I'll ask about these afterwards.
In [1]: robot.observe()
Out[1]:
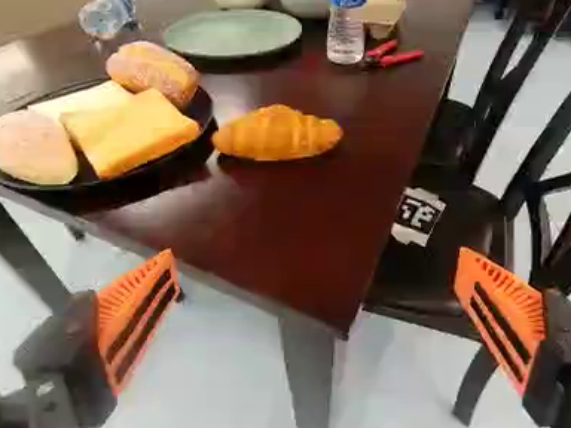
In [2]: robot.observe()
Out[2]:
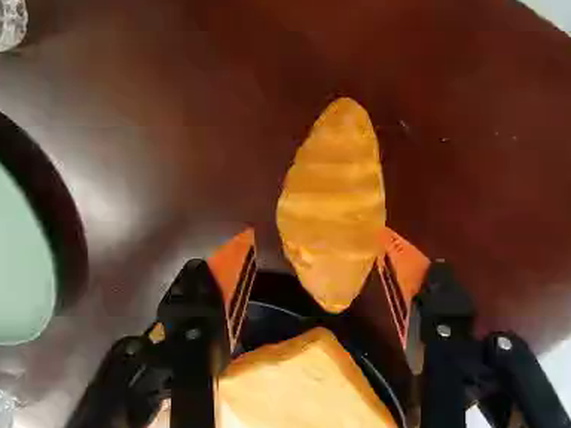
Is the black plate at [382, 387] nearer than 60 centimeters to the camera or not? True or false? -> True
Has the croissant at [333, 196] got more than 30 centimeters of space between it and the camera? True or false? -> False
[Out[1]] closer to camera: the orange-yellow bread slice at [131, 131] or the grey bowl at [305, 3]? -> The orange-yellow bread slice
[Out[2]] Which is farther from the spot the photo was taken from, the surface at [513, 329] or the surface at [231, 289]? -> The surface at [513, 329]
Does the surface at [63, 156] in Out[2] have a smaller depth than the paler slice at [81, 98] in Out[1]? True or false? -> True
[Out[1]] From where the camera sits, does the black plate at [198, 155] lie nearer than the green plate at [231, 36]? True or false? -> True
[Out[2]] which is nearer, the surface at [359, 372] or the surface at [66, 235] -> The surface at [359, 372]
